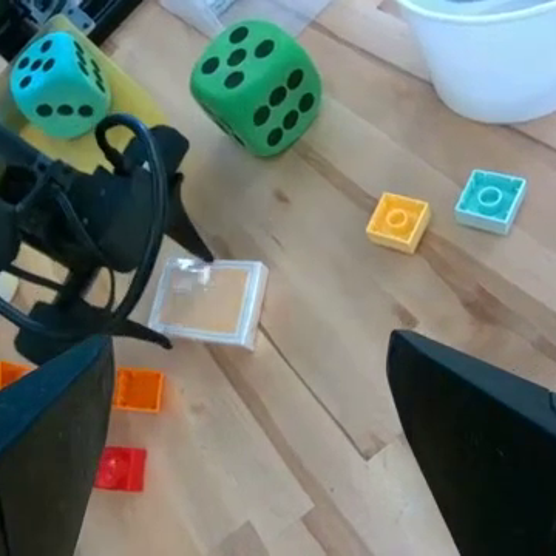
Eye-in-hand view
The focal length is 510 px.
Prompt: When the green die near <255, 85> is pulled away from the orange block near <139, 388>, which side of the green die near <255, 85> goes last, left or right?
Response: Left

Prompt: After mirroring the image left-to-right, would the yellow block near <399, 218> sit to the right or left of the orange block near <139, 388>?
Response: Left

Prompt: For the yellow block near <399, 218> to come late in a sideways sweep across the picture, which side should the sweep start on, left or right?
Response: Left

